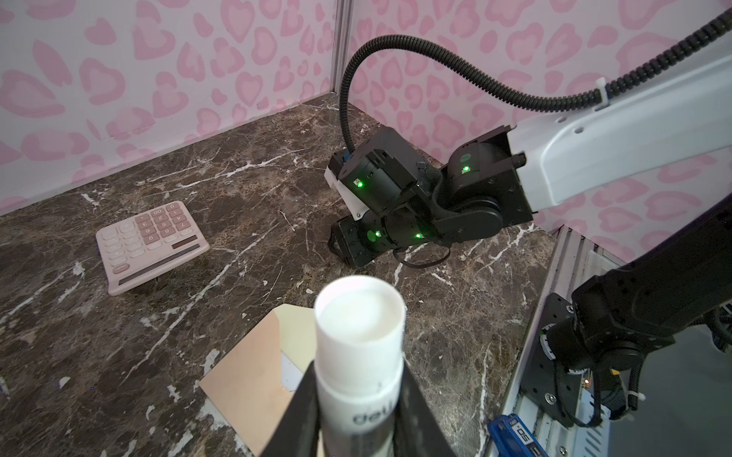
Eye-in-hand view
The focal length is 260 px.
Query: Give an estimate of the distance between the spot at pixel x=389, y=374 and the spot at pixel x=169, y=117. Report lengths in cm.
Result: 64 cm
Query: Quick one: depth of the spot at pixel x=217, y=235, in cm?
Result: 43 cm
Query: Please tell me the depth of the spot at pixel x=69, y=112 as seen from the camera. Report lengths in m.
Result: 0.41 m
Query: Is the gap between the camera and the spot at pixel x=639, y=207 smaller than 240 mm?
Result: Nope
